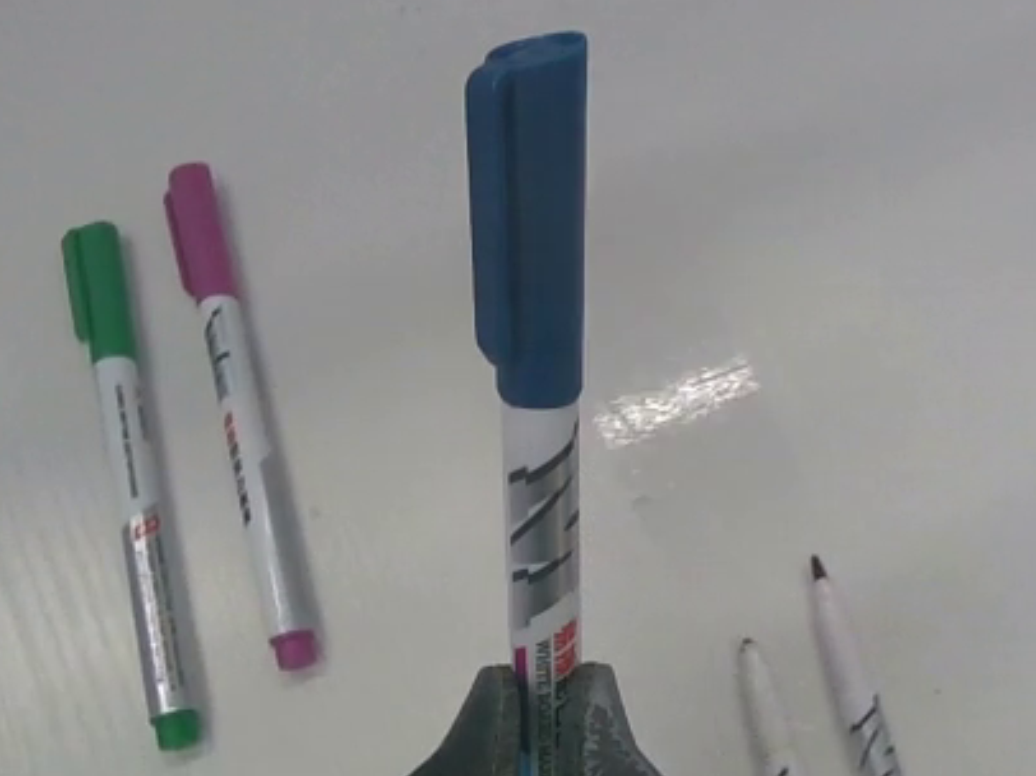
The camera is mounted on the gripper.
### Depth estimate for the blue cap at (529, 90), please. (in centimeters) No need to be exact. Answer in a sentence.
The distance between the lens and the blue cap at (529, 90) is 10 cm.

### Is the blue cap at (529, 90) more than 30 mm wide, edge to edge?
no

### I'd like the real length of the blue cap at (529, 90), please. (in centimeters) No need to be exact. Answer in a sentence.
The estimate for the length of the blue cap at (529, 90) is 4 cm.

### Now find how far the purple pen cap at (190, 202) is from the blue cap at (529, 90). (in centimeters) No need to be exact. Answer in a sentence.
The segment joining the blue cap at (529, 90) and the purple pen cap at (190, 202) has a length of 20 cm.

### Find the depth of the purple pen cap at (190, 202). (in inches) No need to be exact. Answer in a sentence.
In this image, the depth of the purple pen cap at (190, 202) is roughly 10 in.

